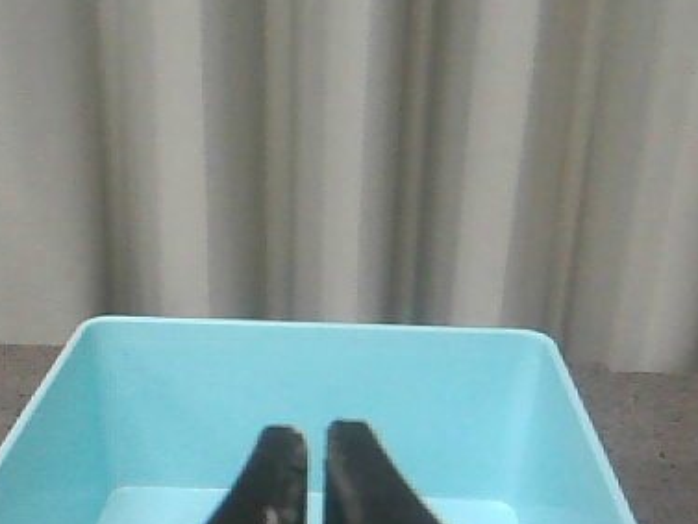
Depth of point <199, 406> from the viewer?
47.0 centimeters
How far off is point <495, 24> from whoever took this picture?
58.3 centimeters
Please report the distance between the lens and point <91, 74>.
60.8 centimeters
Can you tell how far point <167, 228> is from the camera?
63.2 centimeters
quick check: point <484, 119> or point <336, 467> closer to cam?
point <336, 467>
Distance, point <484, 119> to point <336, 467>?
53.0 centimeters
